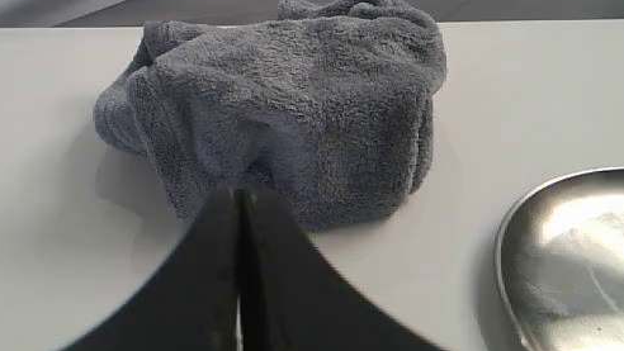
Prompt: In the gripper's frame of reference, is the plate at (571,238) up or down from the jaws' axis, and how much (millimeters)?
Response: Down 142 millimeters

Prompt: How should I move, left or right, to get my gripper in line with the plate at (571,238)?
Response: Right

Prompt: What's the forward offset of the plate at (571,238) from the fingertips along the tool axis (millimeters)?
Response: ~222 millimeters

